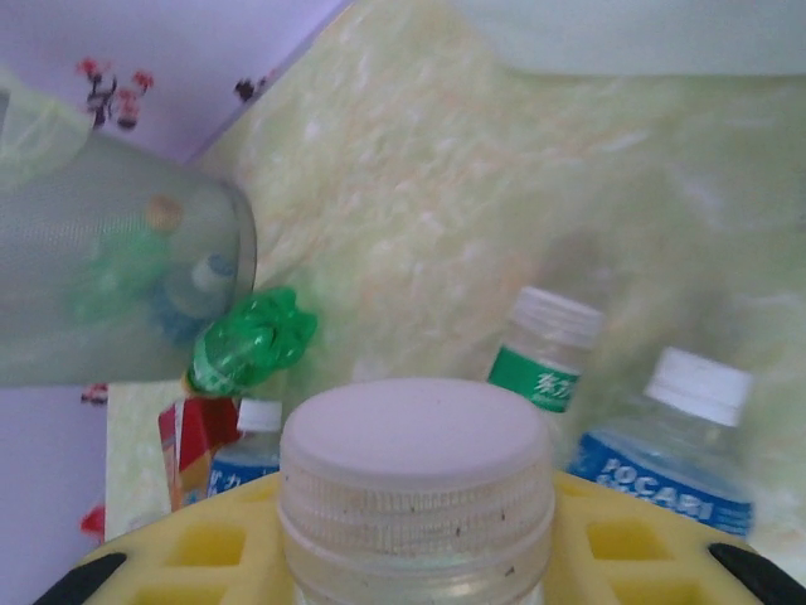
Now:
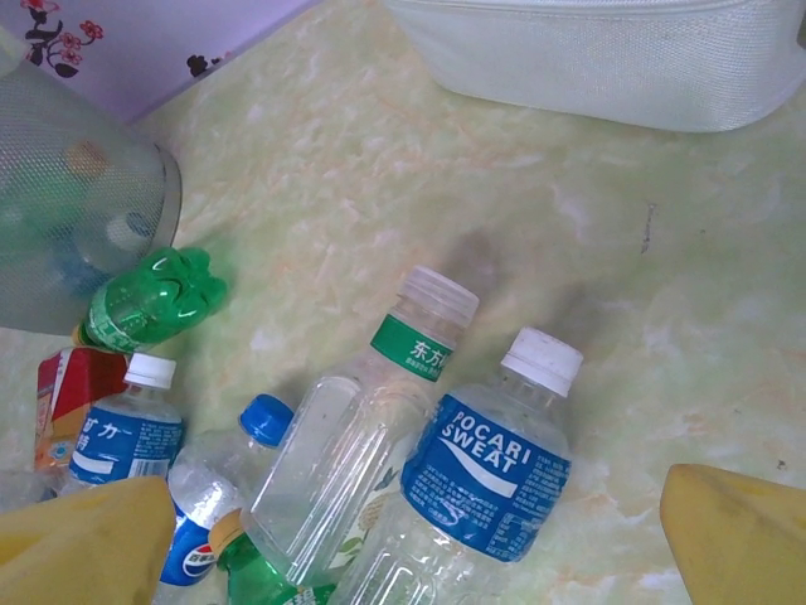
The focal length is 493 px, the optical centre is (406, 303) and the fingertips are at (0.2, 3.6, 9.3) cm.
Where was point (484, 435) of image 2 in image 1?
[649, 490]
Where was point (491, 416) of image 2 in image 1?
[653, 465]
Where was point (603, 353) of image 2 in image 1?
[766, 360]
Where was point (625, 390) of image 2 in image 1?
[801, 399]
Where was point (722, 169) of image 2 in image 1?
out of view
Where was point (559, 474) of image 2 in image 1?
[743, 523]
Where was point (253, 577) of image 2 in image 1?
out of view
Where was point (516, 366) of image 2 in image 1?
[670, 397]
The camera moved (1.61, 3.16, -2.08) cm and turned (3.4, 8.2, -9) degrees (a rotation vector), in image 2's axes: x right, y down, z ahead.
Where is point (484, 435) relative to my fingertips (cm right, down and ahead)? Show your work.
Same point in image 1: (649, 490)
Lens distortion: small
Corrected for the turn = (649, 490) rotated by (-3.4, -8.2, 9) degrees = (539, 543)
Parallax in y = 543 - 435 = 108 px
Pixels from centre = 543 - 303 = 240 px
Depth = (focal length × move down - pixels from centre × move ahead) / parallax = (493 × 3.16 - 240 × (-2.08)) / 108 = (1557.88 - (-499.2)) / 108 = 2057.08 / 108 = 19.0 cm
Right of the camera = (x - centre x) × depth / focal length = (484 - 406) × 19.0 / 493 = 3.0 cm
Down from the camera = (y - centre y) × depth / focal length = (435 - 303) × 19.0 / 493 = 5.1 cm
Offset = (right, down, depth) - fingertips = (3.0, 5.1, 19.0) - (0.2, 3.6, 9.3) = (2.8, 1.5, 9.7) cm
Between the fingers? no
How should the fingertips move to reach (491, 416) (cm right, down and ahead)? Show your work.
Same point in image 1: (653, 465)
Lens distortion: small
Corrected for the turn = (653, 465) rotated by (-3.4, -8.2, 9) degrees = (546, 518)
Parallax in y = 518 - 416 = 102 px
Pixels from centre = 518 - 303 = 215 px
Depth = (focal length × move down - pixels from centre × move ahead) / parallax = (493 × 3.16 - 215 × (-2.08)) / 102 = (1557.88 - (-447.2)) / 102 = 2005.08 / 102 = 19.7 cm
Right of the camera = (x - centre x) × depth / focal length = (491 - 406) × 19.7 / 493 = 3.4 cm
Down from the camera = (y - centre y) × depth / focal length = (416 - 303) × 19.7 / 493 = 4.5 cm
Offset = (right, down, depth) - fingertips = (3.4, 4.5, 19.7) - (0.2, 3.6, 9.3) = (3.2, 0.9, 10.4) cm
Between the fingers? no
